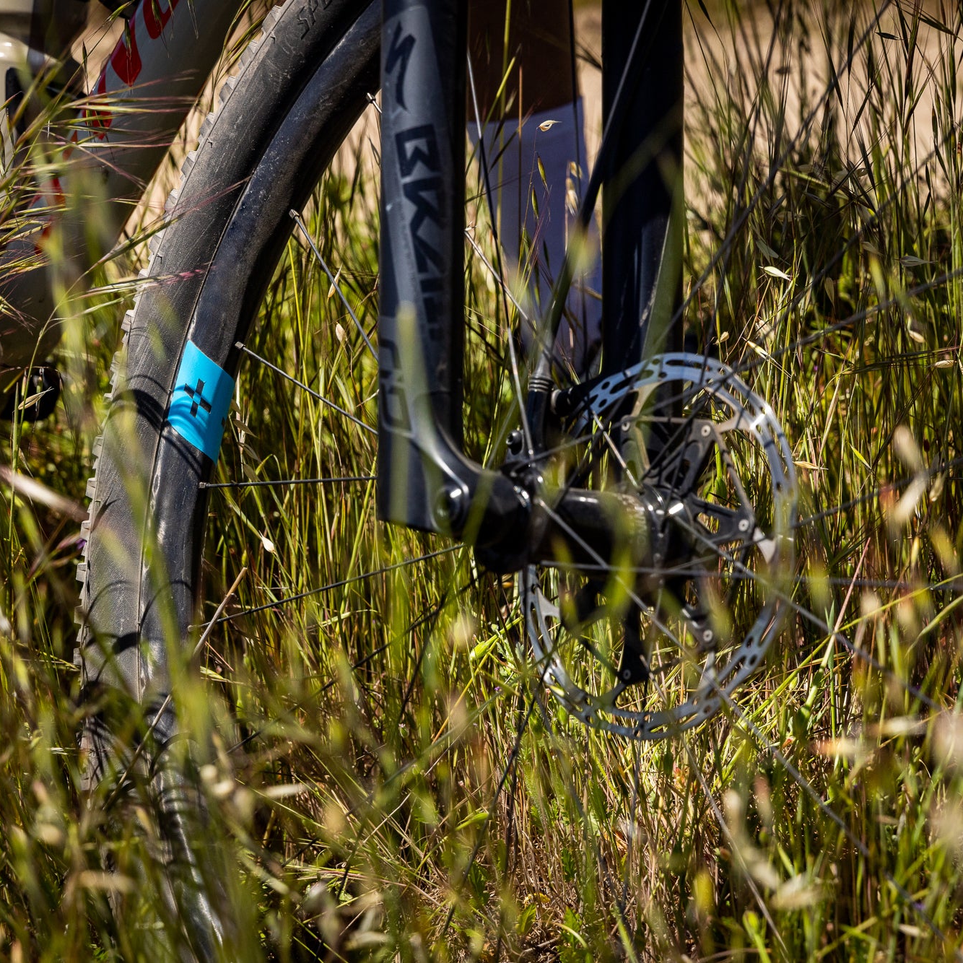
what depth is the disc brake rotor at 98.7 centimetres
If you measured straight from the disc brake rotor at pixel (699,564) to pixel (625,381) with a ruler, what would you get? 10.7 centimetres
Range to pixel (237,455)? 128.3 centimetres
